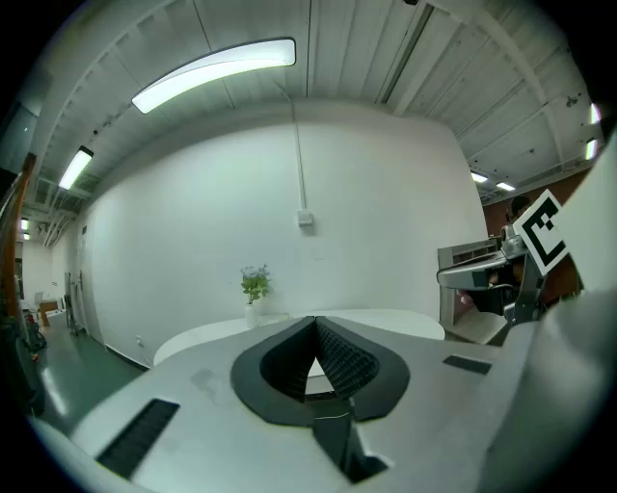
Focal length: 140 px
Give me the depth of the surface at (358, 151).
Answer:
96.4 centimeters
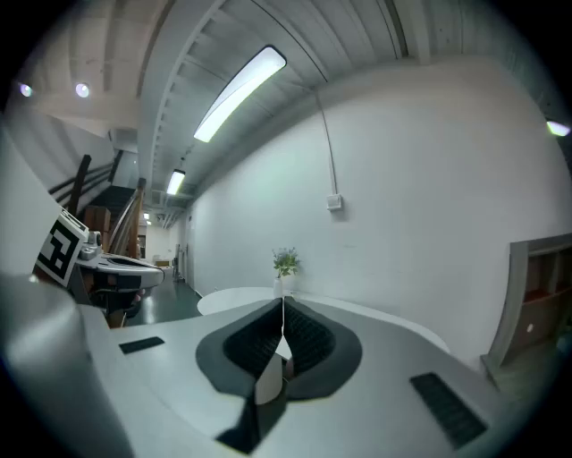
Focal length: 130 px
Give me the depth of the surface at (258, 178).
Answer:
130.7 centimeters
